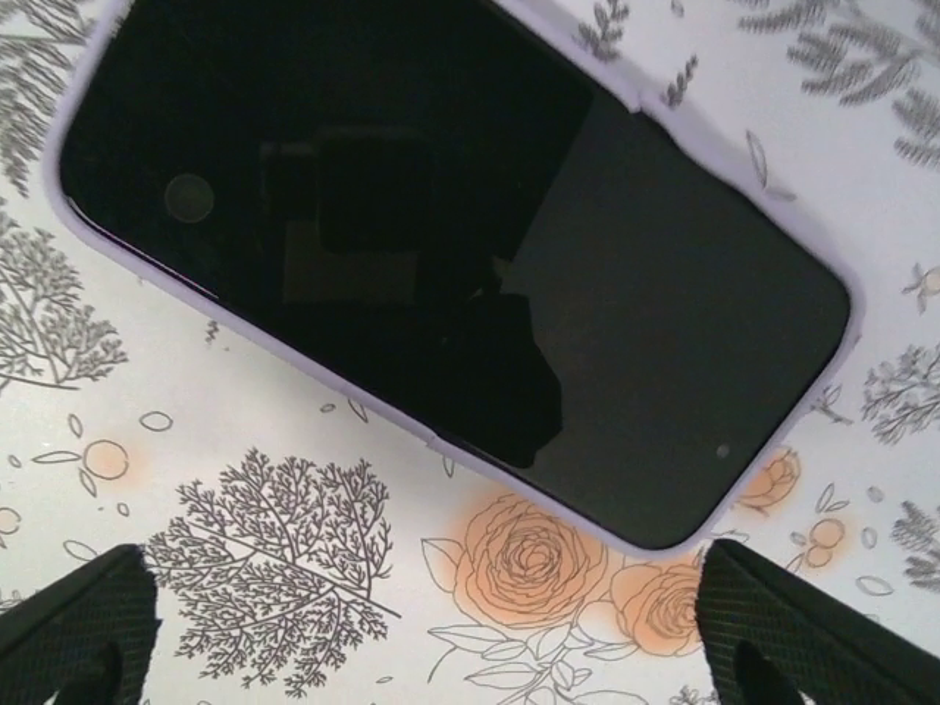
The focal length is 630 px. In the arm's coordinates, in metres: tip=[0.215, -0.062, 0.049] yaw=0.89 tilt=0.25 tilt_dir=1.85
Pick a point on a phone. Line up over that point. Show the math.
Phone: at (363, 168)
Spot straight below the gripper: (404, 463)
Error right in the picture ≈ -0.007 m
Error up in the picture ≈ 0.063 m
Picture right, in the arm's axes = (cos(yaw), sin(yaw)) = (cos(0.89), sin(0.89)) = (0.629, 0.777)
Picture up, in the arm's axes = (-sin(yaw), cos(yaw)) = (-0.777, 0.629)
Move = error right * picture right + error up * picture up = -0.007 * (0.629, 0.777) + 0.063 * (-0.777, 0.629) = (-0.053, 0.034) m
New position = tip + move = (0.215, -0.062) + (-0.053, 0.034) = (0.162, -0.028) m
Distance to move = sqrt((-0.053)^2 + 0.034^2) = 0.063 m
Already lined up (within 0.02 m)? 0.063 >= 0.02, so no
